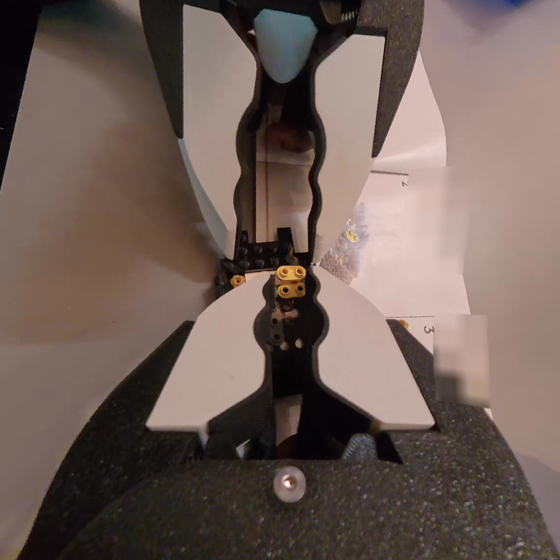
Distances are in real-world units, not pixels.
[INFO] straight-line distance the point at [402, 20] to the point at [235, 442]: 6.0 in
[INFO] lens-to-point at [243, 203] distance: 6.8 in
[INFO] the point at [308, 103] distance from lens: 4.6 in
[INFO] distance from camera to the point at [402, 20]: 4.1 in
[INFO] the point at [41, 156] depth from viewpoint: 6.6 in
